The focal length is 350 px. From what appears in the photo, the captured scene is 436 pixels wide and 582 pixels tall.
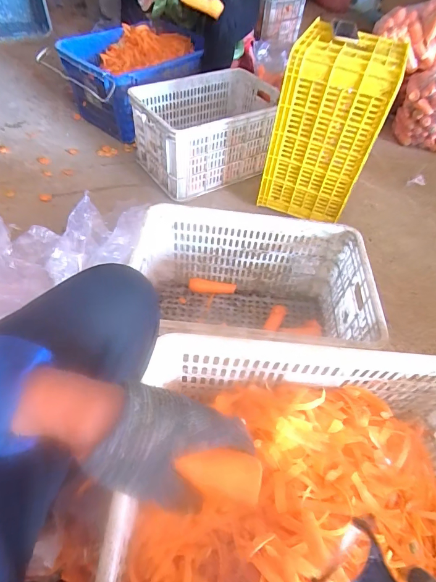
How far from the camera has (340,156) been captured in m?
1.094

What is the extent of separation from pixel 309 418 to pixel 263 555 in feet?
0.735

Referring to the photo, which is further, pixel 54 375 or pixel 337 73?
pixel 337 73

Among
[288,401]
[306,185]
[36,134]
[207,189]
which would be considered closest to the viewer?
[288,401]

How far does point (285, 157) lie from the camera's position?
115.9 centimetres

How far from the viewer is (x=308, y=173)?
3.843 feet

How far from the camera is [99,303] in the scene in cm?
46.4

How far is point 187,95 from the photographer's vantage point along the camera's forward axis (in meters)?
1.402

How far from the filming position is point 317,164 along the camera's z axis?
1138mm

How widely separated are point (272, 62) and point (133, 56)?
25.91 inches

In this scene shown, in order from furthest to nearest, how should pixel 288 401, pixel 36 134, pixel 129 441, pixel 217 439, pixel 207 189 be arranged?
pixel 36 134 → pixel 207 189 → pixel 288 401 → pixel 217 439 → pixel 129 441

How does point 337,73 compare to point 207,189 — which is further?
point 207,189

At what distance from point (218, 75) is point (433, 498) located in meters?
1.525

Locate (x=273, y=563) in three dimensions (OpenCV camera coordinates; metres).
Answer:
(0.071, 0.347, 0.449)

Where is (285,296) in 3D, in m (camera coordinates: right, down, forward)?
(0.207, 0.018, 1.083)

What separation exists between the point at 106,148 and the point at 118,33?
1.901 feet

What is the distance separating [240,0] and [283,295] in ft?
4.467

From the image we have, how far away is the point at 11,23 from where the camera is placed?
6.851ft

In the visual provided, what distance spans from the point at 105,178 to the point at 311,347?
3.538ft

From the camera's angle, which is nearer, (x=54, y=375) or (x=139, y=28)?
(x=54, y=375)

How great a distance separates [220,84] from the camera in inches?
57.11

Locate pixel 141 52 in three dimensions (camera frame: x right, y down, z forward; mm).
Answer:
(-317, -983, 1457)

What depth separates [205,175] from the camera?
1.307 metres
